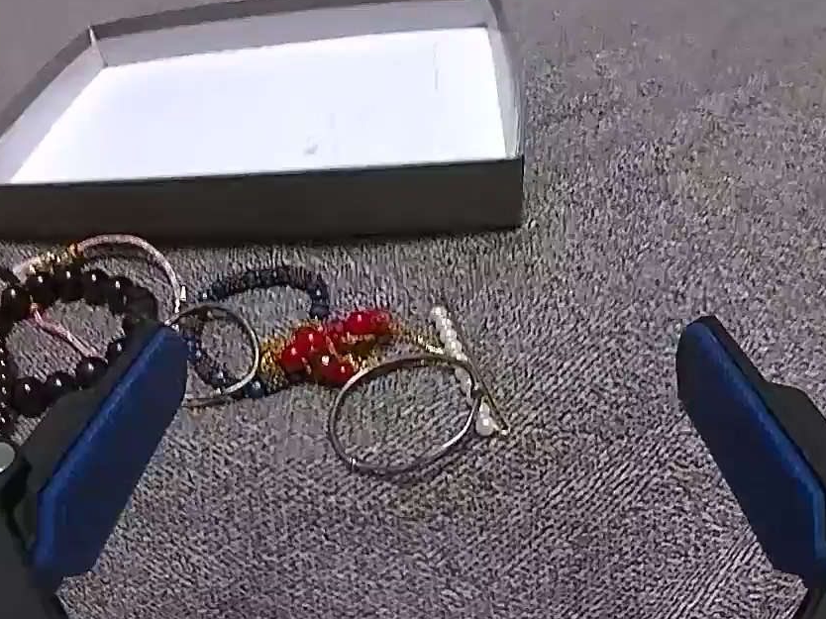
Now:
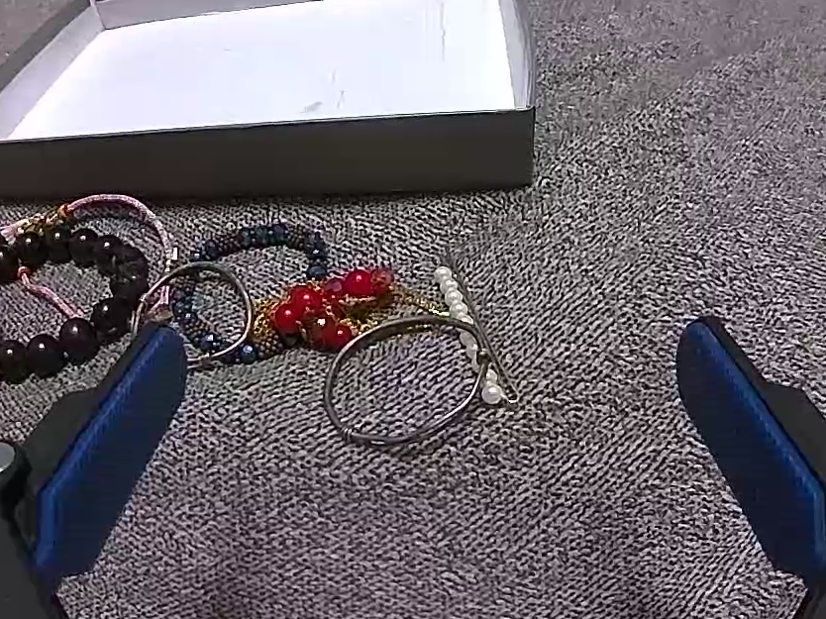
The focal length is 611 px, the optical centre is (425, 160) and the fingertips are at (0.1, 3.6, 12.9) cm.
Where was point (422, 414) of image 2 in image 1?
[420, 444]
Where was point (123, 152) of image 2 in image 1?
[130, 195]
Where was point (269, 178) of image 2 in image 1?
[272, 221]
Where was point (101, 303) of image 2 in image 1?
[114, 342]
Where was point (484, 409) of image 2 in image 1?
[478, 440]
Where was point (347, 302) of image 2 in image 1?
[348, 340]
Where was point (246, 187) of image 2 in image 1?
[250, 230]
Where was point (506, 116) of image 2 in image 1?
[497, 165]
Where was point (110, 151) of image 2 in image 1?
[118, 195]
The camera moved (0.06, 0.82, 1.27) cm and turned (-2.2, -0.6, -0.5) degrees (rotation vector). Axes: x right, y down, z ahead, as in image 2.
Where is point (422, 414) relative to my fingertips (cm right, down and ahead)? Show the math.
Match in image 1: (420, 444)
Lens distortion: too large to triangulate
Depth: about 16.5 cm
Right of the camera: about -0.1 cm
Down from the camera: about 7.3 cm
From the fingertips = (right, down, depth) - fingertips = (-0.1, 7.3, 16.5) - (0.1, 3.6, 12.9) = (-0.2, 3.7, 3.6) cm
Is that point where the fingertips would close? no
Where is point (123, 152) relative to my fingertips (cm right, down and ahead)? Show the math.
Match in image 1: (130, 195)
Lens distortion: too large to triangulate
Depth: about 22.6 cm
Right of the camera: about -12.2 cm
Down from the camera: about -0.3 cm
From the fingertips = (right, down, depth) - fingertips = (-12.2, -0.3, 22.6) - (0.1, 3.6, 12.9) = (-12.3, -3.9, 9.7) cm
Is that point where the fingertips would close? no
